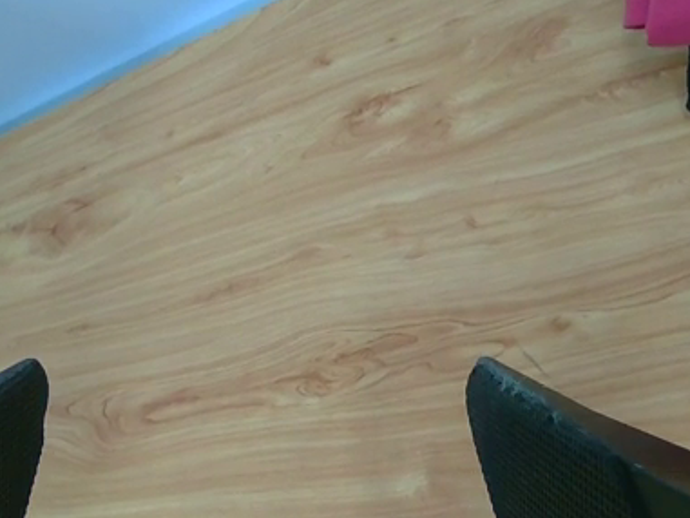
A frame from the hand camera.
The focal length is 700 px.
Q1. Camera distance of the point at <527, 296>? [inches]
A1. Maybe 15.7in.

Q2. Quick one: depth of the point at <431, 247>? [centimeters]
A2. The point at <431, 247> sits about 43.7cm away.

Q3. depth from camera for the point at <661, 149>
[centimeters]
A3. Around 39.8cm.

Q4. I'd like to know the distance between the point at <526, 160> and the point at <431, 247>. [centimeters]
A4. Estimated: 7.5cm.

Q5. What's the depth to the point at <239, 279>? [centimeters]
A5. 49.8cm or so.

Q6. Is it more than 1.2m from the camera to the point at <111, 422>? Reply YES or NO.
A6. NO.

